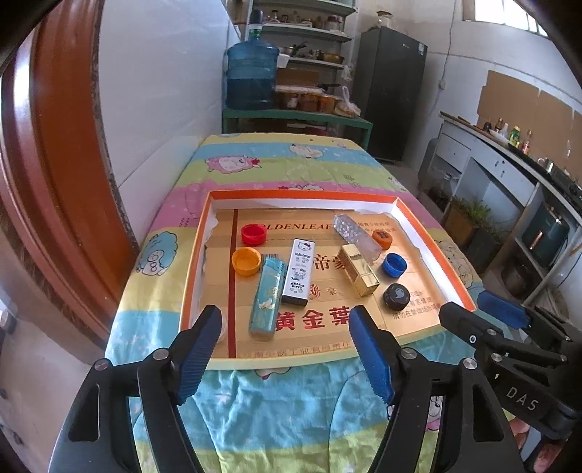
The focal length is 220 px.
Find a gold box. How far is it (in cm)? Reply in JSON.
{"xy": [358, 270], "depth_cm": 22.7}
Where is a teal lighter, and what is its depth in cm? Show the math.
Position in the image: (265, 306)
Edge pixels: (255, 295), (279, 299)
Size in pixels = √((279 − 255)² + (299 − 295)²) = 24 px
True size ≈ 2.2 cm
Depth = focal length × true size / size in pixels = 220 × 2.2 / 24 = 20.2 cm
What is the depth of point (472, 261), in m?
1.017
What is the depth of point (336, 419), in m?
0.136
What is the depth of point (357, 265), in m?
0.232
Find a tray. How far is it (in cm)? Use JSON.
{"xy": [312, 334], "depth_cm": 19.1}
